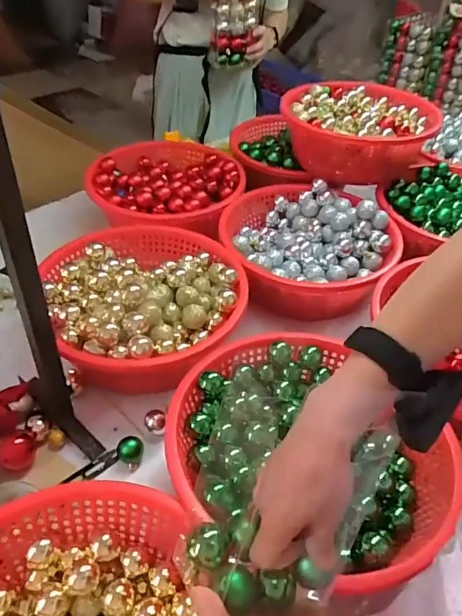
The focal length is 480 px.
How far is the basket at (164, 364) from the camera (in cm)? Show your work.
Opposite edges: (41, 279), (246, 279)
Actual size ~ 36.8 cm
Size in the image = 246 - 41 = 205 px
Depth = focal length * actual size / size in the image = 480 * 36.8 / 205 = 86.2 cm
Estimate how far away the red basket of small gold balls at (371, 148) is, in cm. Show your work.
Opposite edges: (281, 114), (443, 115)
Actual size ~ 39.3 cm
Size in the image = sqrt((443 - 281)**2 + (115 - 114)**2) = 162 px
Depth = focal length * actual size / size in the image = 480 * 39.3 / 162 = 116.4 cm
